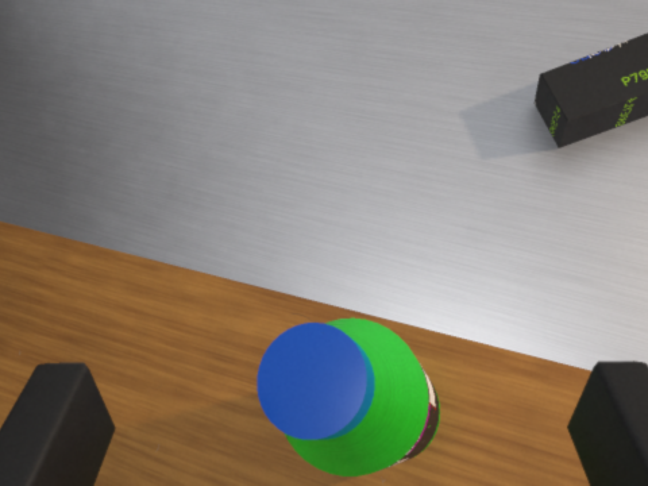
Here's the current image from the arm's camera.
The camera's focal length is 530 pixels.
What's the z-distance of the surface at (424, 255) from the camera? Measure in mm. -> 309 mm
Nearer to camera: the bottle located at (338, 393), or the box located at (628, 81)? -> the bottle
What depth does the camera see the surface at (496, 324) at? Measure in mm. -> 286 mm
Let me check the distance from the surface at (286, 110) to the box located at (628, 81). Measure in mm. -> 211 mm
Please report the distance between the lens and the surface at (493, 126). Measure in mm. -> 327 mm
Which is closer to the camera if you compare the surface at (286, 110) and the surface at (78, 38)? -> the surface at (286, 110)
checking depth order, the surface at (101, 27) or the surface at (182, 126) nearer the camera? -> the surface at (182, 126)
